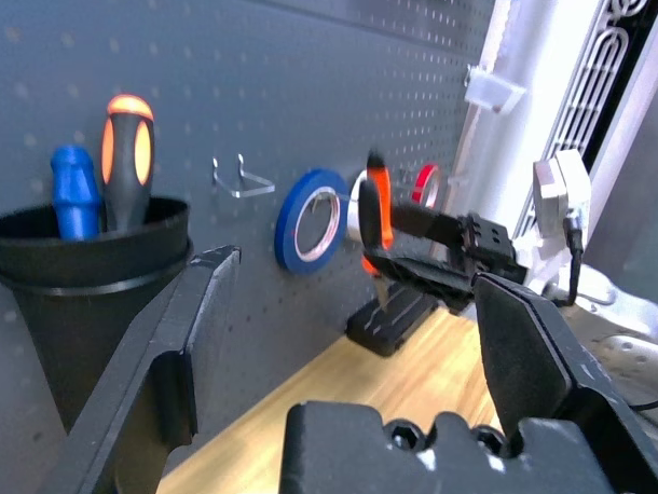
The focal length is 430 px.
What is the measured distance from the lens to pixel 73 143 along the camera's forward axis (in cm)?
24.4

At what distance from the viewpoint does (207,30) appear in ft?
0.968

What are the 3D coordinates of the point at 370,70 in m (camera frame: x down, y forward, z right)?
(-0.194, 0.470, 0.046)

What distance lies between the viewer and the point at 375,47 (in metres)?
0.467

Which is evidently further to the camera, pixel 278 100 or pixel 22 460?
pixel 278 100

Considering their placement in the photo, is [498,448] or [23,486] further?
[23,486]

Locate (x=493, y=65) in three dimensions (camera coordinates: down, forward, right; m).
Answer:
(-0.343, 0.799, 0.310)

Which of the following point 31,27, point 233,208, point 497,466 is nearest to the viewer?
point 497,466

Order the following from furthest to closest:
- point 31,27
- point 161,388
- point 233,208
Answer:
1. point 233,208
2. point 31,27
3. point 161,388

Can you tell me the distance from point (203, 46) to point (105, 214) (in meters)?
0.140

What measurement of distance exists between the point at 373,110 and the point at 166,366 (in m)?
0.460

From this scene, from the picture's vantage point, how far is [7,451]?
10.20 inches

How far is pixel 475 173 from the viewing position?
916mm

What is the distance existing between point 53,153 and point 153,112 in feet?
0.221

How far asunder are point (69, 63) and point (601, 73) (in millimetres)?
931

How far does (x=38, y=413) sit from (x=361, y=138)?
39.0 centimetres

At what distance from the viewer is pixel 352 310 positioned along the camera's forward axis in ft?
2.018

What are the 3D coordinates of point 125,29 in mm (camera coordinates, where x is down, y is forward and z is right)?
(-128, 251, -119)

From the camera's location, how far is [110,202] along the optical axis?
0.744 ft

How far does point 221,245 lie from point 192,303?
0.883 ft

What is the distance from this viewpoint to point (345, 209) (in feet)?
1.618

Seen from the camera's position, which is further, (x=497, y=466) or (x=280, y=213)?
(x=280, y=213)

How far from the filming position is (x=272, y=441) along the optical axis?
46.8 centimetres
